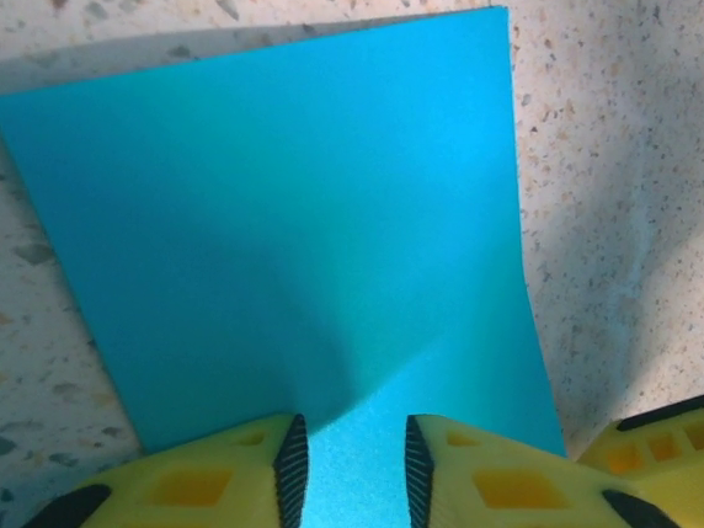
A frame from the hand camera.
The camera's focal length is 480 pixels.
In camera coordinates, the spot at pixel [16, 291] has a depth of 6.1 centimeters.
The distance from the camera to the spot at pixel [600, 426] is 18.1 centimeters.
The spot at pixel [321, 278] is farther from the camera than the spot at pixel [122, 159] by 2.5 centimeters.
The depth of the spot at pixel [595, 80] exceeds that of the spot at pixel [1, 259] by 7.2 centimeters.
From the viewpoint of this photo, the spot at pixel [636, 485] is 13.8 centimeters away.
